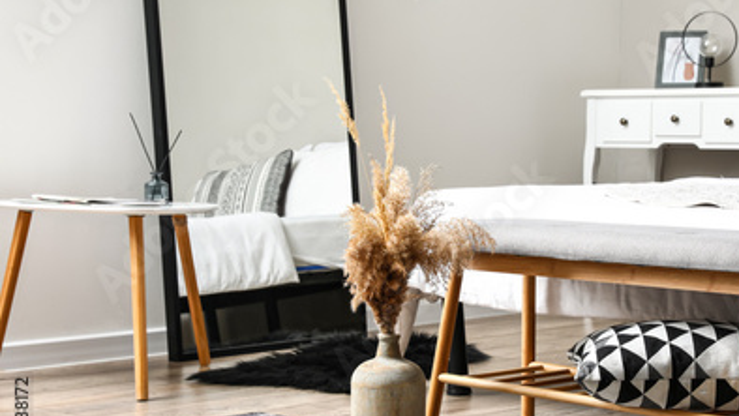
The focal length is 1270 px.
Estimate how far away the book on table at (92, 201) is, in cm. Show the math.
Opposite edges: (32, 198), (165, 204)
Actual size ≈ 37.0 cm
Apparent size = √((165 − 32)² + (204 − 198)²) = 133 px
Depth = focal length × actual size / apparent size = 1270 × 37.0 / 133 = 353.3 cm
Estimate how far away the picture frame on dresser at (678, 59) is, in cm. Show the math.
Opposite edges: (679, 30), (679, 87)
Actual size ≈ 21.8 cm
Apparent size = 87 − 30 = 57 px
Depth = focal length × actual size / apparent size = 1270 × 21.8 / 57 = 485.7 cm
